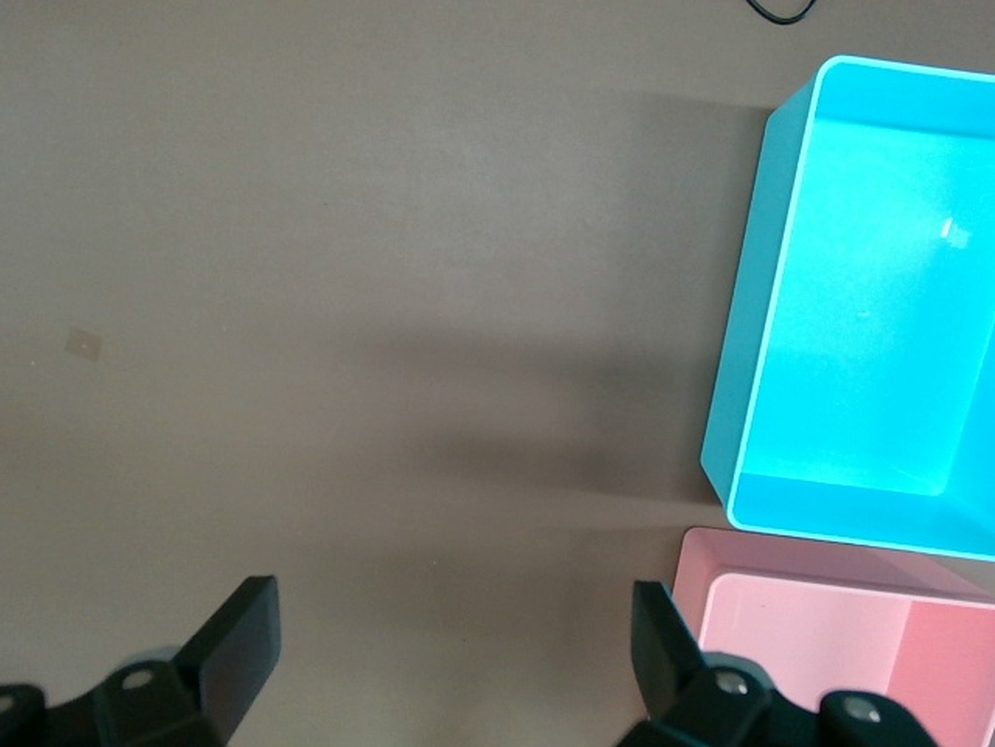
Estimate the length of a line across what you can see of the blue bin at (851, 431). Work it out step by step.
Real span ≈ 32.0 cm
Edges: (844, 540), (901, 64)
Span in the image = √((901 − 844)² + (540 − 64)²) = 479 px
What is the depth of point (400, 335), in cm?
51.3
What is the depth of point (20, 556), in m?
0.565
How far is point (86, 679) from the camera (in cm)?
59.0
